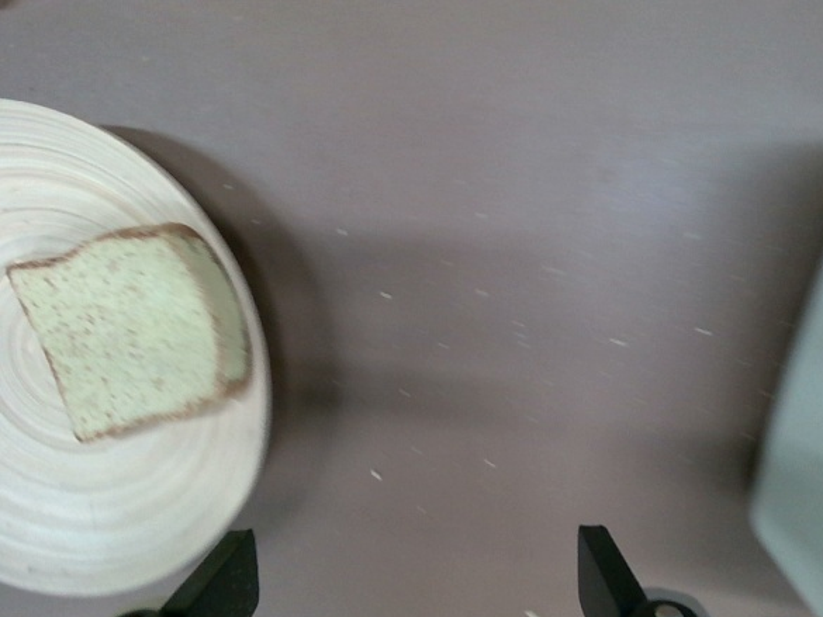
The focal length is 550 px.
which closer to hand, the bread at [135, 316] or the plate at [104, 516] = bread
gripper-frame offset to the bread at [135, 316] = 17.1 cm left, 5.5 cm up, 15.6 cm forward
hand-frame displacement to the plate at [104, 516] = 22.5 cm left, 8.4 cm down, 19.8 cm forward
